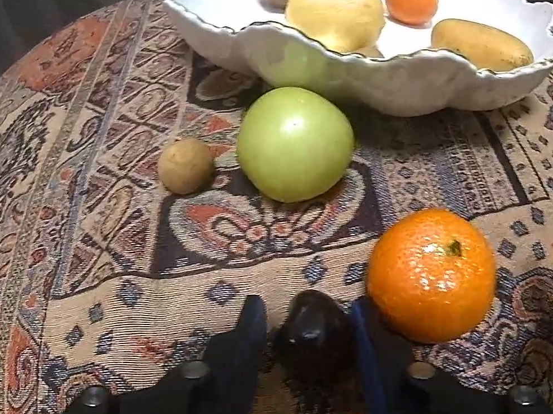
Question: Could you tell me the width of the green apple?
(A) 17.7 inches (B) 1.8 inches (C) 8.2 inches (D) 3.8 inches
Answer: (B)

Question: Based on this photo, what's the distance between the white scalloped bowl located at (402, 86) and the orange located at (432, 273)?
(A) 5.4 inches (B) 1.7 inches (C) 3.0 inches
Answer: (C)

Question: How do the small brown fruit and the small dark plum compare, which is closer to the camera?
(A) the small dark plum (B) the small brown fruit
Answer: (A)

